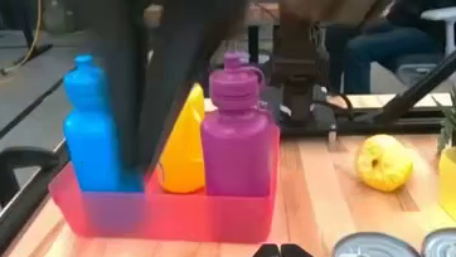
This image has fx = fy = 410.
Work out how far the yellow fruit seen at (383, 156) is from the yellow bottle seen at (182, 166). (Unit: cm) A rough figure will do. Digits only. 26
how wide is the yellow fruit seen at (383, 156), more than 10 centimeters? No
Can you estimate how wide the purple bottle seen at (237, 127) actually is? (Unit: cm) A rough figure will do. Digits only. 7
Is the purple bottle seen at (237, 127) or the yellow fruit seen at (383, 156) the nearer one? purple bottle
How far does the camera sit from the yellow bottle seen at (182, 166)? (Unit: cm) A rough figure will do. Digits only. 51
